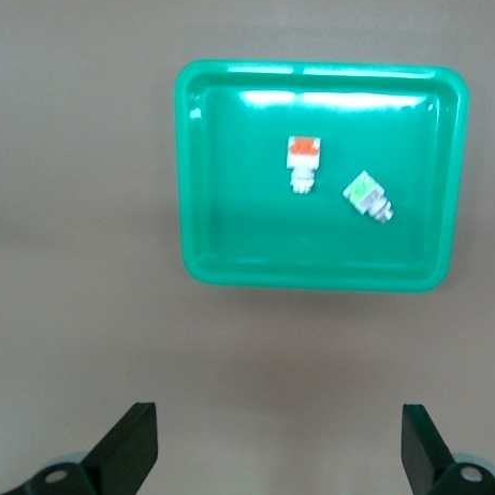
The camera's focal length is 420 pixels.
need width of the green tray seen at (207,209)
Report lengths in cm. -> 33.2 centimeters
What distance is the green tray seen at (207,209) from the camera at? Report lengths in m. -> That's 0.528 meters.
